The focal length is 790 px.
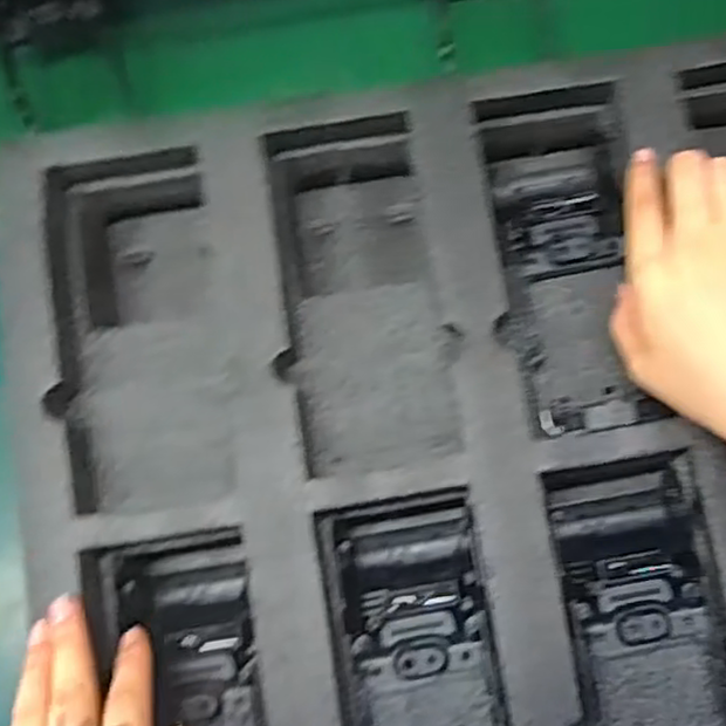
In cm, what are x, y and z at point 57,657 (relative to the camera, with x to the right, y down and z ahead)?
(-13.5, 13.8, 38.5)

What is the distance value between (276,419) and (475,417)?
0.101 m

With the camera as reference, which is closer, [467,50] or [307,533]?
[307,533]

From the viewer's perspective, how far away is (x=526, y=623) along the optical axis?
36.8cm

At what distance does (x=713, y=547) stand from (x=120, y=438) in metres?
0.319

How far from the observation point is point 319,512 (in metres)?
0.403

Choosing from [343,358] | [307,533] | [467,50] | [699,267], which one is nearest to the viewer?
[699,267]

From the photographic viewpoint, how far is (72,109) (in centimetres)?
57.6

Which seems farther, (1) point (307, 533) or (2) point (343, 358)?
(2) point (343, 358)

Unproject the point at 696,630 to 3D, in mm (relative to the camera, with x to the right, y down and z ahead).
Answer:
(172, 138, 373)

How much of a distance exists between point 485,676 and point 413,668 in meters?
0.036

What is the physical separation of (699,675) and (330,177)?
35.0 cm

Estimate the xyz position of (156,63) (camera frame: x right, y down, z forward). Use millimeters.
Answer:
(-126, -192, 569)

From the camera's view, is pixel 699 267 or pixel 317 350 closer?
pixel 699 267

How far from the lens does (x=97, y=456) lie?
0.451 metres

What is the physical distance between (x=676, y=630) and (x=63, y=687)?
291mm

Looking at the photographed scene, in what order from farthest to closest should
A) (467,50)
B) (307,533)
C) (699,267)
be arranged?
(467,50) → (307,533) → (699,267)

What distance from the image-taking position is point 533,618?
369 mm

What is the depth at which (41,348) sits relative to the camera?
443 mm

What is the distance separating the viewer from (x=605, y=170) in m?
0.467

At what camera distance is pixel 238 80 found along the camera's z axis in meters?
0.568

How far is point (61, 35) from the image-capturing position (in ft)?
1.864
